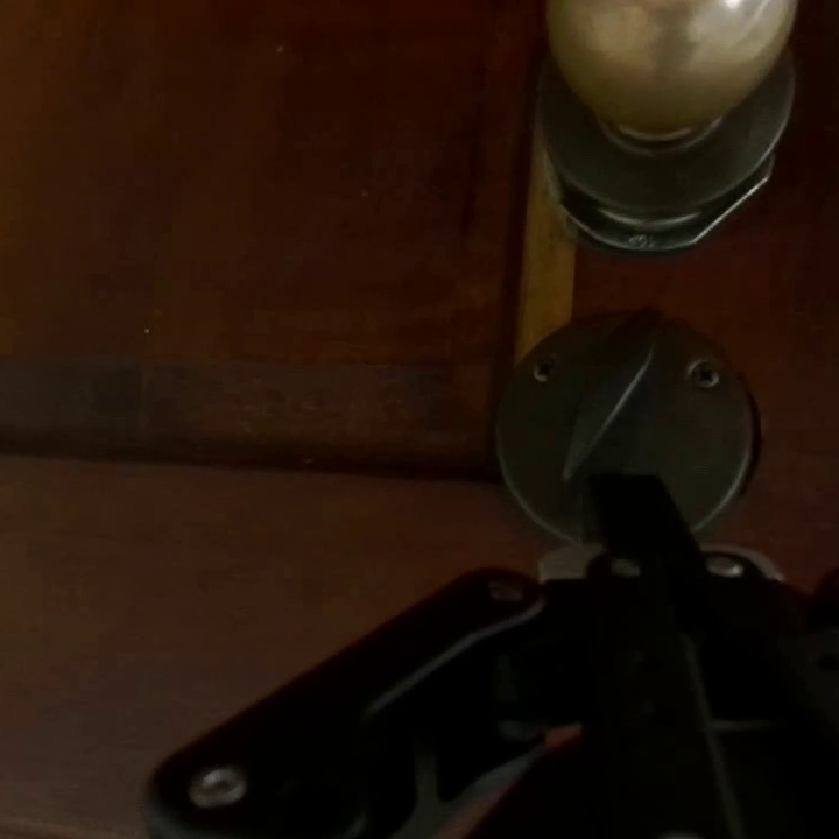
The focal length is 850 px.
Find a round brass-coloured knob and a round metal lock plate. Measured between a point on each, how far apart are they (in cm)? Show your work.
Round brass-coloured knob: at (664, 60), depth ≈ 17.4 cm
Round metal lock plate: at (628, 403), depth ≈ 20.5 cm
Difference in the image plane ≈ 6.9 cm
Depth difference = 20.5 - 17.4 = 3.1 cm
Straight-line distance = √(difference in the image plane² + depth difference²) = √(6.9² + 3.1²) = 7.6 cm
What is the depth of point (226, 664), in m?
0.221
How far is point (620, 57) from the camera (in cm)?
17.5
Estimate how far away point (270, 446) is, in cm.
25.2
